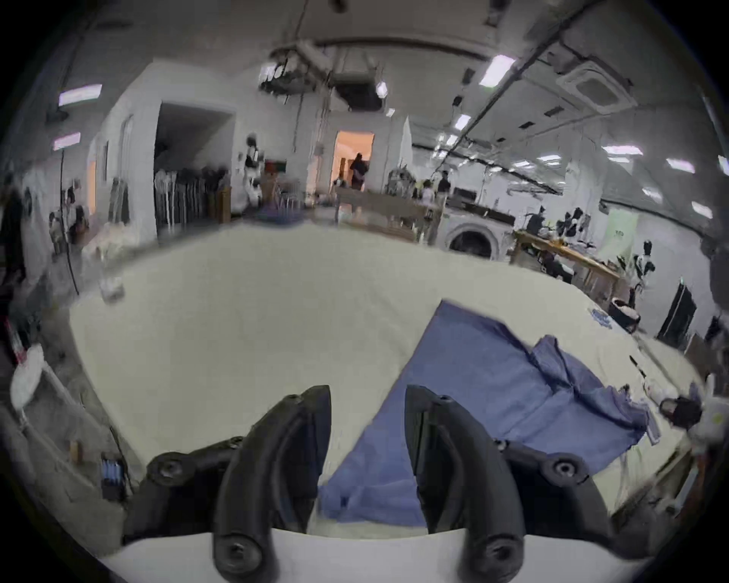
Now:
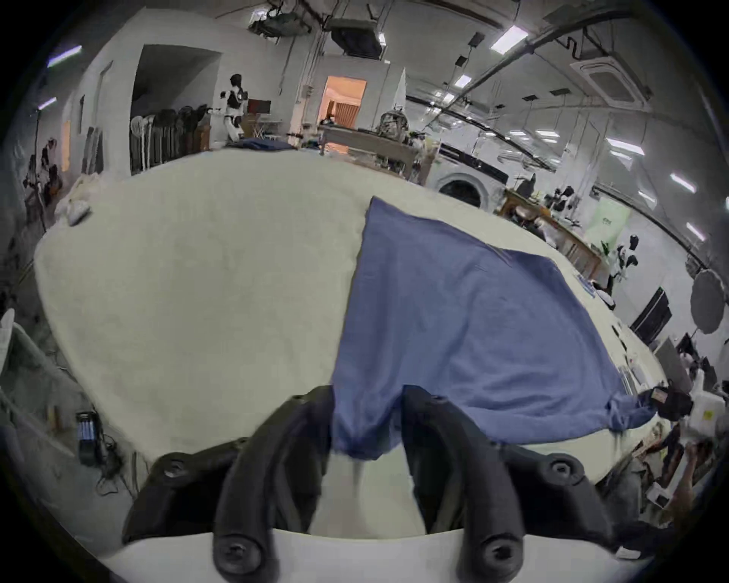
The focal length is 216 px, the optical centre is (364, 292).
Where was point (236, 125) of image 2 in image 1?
[255, 186]
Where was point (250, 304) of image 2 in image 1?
[271, 402]
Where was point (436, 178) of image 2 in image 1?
[446, 232]
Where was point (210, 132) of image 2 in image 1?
[230, 193]
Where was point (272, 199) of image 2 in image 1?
[286, 292]
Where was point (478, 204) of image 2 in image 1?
[489, 253]
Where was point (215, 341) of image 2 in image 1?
[247, 431]
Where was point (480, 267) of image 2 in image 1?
[479, 340]
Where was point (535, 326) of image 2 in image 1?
[532, 393]
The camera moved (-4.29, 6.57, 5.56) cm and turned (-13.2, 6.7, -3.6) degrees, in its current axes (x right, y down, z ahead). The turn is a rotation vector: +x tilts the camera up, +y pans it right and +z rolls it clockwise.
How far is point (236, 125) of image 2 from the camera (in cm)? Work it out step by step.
In image 1: (255, 186)
Lens distortion: too large to triangulate
Depth ≈ 242.0 cm
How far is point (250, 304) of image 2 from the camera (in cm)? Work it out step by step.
In image 1: (271, 402)
Lens distortion: too large to triangulate
Depth ≈ 19.4 cm
